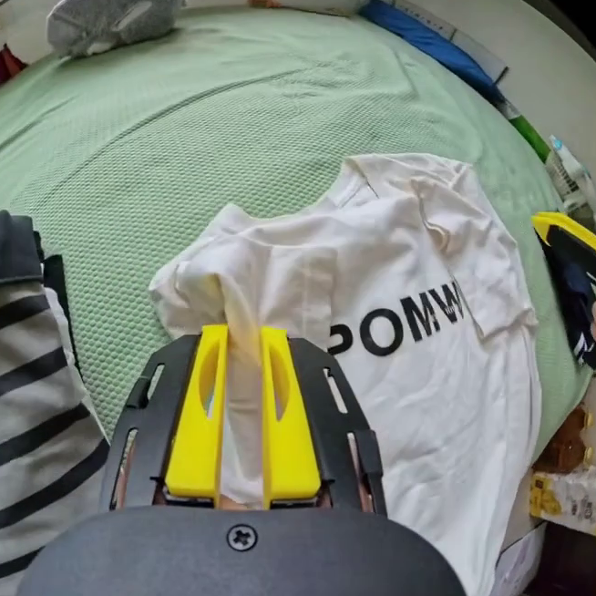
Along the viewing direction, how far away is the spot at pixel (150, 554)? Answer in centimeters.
The spot at pixel (150, 554) sits 2.8 cm from the camera.
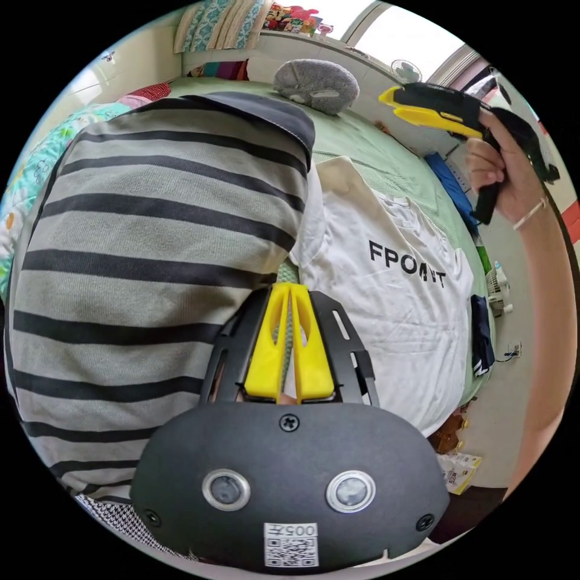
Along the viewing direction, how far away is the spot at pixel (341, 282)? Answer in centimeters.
The spot at pixel (341, 282) sits 28.5 cm from the camera.
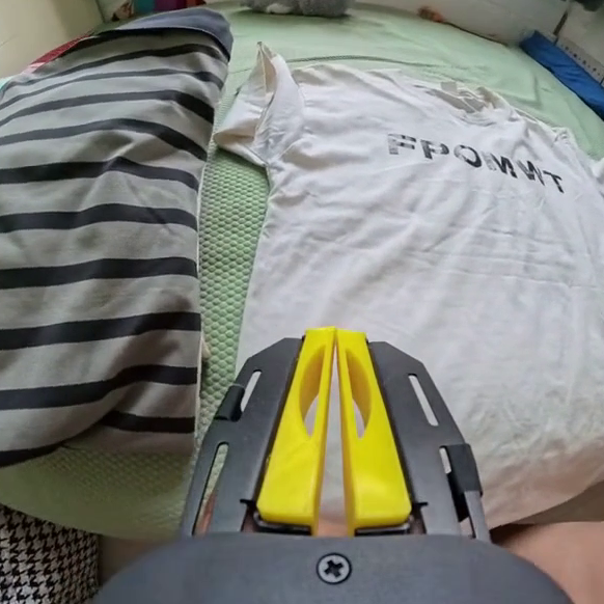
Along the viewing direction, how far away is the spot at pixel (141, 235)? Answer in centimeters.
The spot at pixel (141, 235) sits 19.7 cm from the camera.
